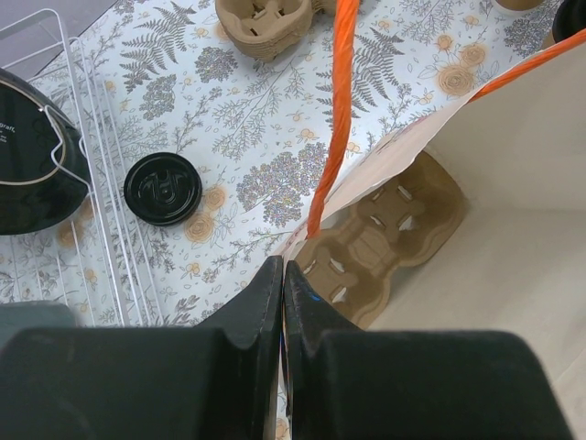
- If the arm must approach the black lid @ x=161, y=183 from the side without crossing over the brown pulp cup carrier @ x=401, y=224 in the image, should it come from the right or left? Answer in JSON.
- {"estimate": "left"}
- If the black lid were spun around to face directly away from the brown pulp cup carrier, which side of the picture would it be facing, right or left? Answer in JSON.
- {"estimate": "left"}
